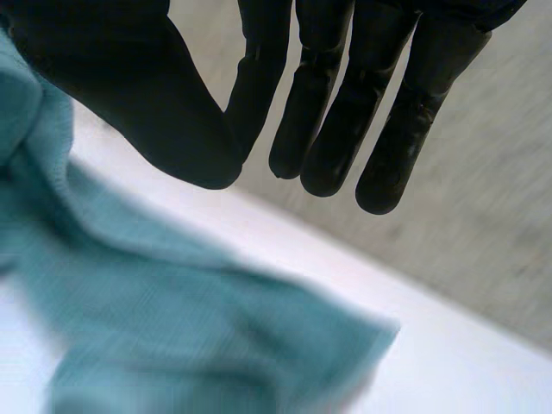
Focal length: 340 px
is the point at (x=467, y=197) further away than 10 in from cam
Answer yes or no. yes
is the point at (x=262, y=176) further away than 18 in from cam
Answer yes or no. yes
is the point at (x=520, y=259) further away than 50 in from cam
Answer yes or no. no
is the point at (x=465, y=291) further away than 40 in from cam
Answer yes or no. no
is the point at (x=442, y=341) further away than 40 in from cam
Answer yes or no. no
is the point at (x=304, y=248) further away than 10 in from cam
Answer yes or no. yes
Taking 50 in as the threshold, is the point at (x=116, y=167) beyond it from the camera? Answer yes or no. no
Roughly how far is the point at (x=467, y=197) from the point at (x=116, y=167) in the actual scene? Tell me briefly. approx 24.6 in
